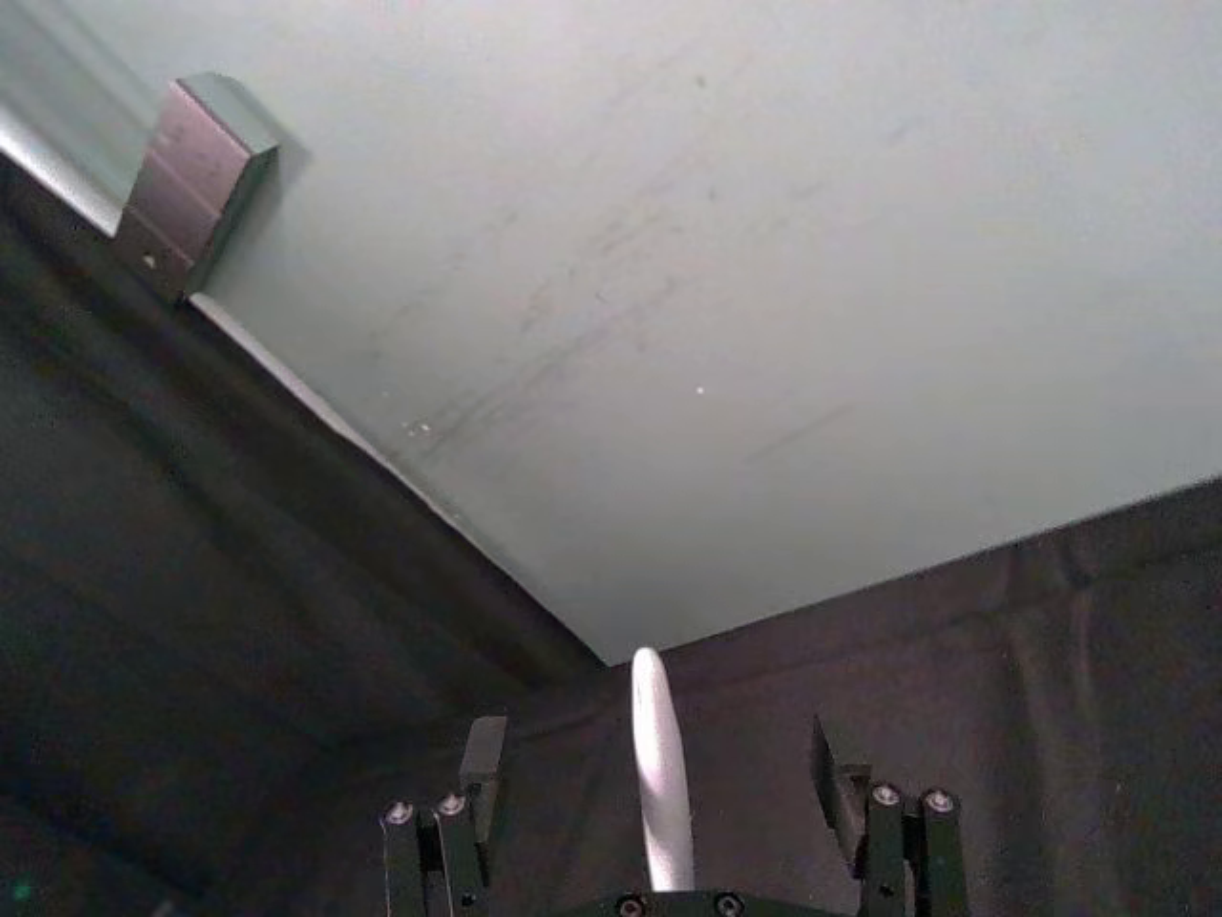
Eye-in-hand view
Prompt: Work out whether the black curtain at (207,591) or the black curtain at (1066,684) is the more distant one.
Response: black curtain at (207,591)

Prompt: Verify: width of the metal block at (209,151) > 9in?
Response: No

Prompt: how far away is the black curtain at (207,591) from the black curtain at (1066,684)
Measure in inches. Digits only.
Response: 34.3

